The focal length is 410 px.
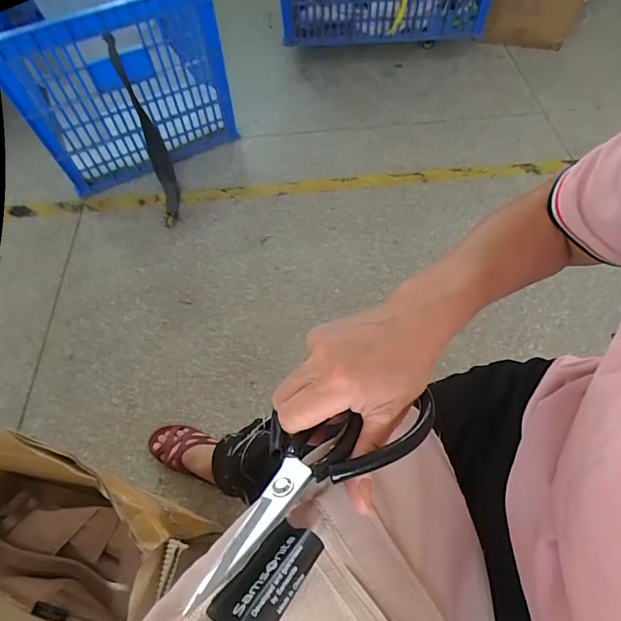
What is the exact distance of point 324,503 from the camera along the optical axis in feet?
0.795

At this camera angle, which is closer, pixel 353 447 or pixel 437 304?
pixel 353 447

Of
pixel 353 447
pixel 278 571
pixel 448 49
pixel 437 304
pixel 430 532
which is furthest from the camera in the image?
pixel 448 49

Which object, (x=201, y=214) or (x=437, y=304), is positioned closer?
(x=437, y=304)

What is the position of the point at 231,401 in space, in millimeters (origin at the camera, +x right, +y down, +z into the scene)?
(-192, 220, 998)

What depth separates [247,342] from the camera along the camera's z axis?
1076mm

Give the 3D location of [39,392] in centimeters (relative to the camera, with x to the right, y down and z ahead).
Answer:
(-67.7, 20.4, 103.1)

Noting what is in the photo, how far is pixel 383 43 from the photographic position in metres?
1.500

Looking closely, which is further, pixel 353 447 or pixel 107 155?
pixel 107 155

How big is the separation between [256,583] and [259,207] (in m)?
1.200

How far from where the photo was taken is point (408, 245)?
123.3cm

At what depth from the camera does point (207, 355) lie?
3.477 ft

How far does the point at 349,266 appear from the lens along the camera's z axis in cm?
116.4

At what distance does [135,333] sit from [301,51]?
122.9cm

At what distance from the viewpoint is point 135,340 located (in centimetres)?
109.1

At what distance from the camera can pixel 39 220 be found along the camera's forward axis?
51.36 inches

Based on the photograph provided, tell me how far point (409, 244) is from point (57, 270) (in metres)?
1.044

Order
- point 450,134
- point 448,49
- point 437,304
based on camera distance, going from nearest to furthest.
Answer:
point 437,304
point 450,134
point 448,49

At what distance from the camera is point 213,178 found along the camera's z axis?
1338mm

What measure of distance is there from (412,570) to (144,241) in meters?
1.212

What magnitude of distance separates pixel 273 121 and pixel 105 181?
0.603 m

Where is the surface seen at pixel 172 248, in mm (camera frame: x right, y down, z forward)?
(-416, -185, 1238)

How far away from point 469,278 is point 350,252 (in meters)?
0.910
